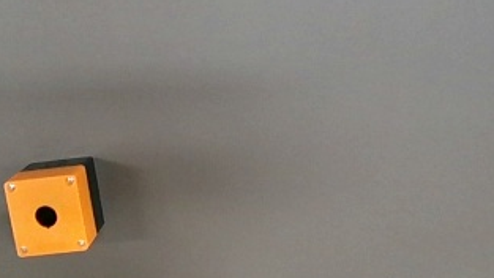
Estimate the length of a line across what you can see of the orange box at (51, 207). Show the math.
Physical size ~ 8.6 cm
Edges: (9, 215), (98, 200)
Size in pixels = sqrt((98 - 9)**2 + (215 - 200)**2) = 90 px
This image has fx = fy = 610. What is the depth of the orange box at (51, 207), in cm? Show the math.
Depth = focal length * physical size / size in pixels = 610 * 8.6 / 90 = 58.3 cm
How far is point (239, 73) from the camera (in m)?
0.629
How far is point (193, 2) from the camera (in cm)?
61.9
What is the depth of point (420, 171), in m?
0.639
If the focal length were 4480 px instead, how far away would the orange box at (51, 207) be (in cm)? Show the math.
Depth = focal length * physical size / size in pixels = 4480 * 8.6 / 90 = 428.1 cm
